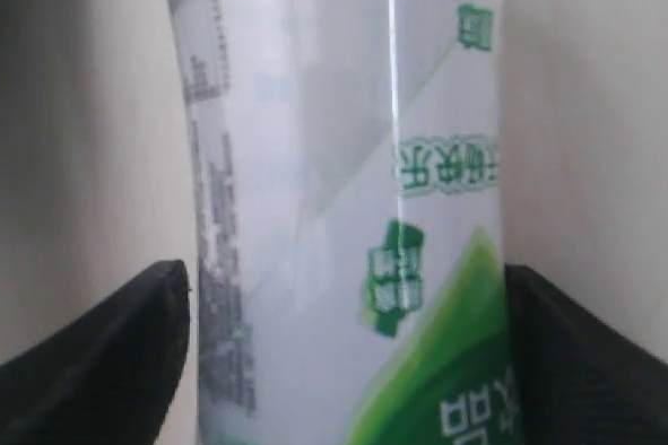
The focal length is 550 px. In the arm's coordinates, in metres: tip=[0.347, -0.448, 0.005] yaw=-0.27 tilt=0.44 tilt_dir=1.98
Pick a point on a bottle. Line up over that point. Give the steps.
Bottle: at (344, 193)
Going straight down, the gripper lands at: (349, 303)
Offset right in the picture ≈ 0.010 m
Offset up in the picture ≈ 0.028 m
Picture right, in the arm's axes = (cos(yaw), sin(yaw)) = (cos(-0.27), sin(-0.27)) = (0.964, -0.267)
Picture up, in the arm's axes = (-sin(yaw), cos(yaw)) = (0.267, 0.964)
Move = offset right · picture right + offset up · picture up = 0.010 · (0.964, -0.267) + 0.028 · (0.267, 0.964) = (0.017, 0.024) m
New position = tip + move = (0.347, -0.448) + (0.017, 0.024) = (0.364, -0.424) m
Distance to move = √(0.017² + 0.024²) = 0.029 m
Already lined up (within 0.02 m)? 0.029 ≥ 0.02, so no
